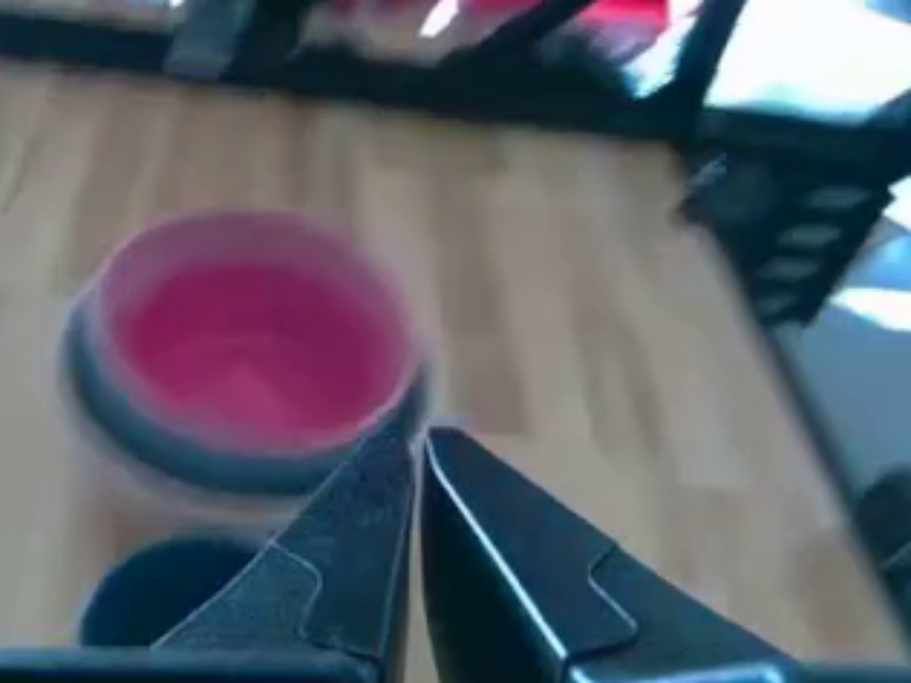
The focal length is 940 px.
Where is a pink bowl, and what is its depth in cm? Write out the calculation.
Pixel: (249, 338)
Endpoints: (90, 334), (410, 334)
Apparent size = 410 - 90 = 320 px
Actual size ~ 15.1 cm
Depth = focal length * actual size / apparent size = 940 * 15.1 / 320 = 44.4 cm
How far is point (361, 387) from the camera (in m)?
0.46
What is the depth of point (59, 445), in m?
0.50
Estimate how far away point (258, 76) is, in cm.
81.5
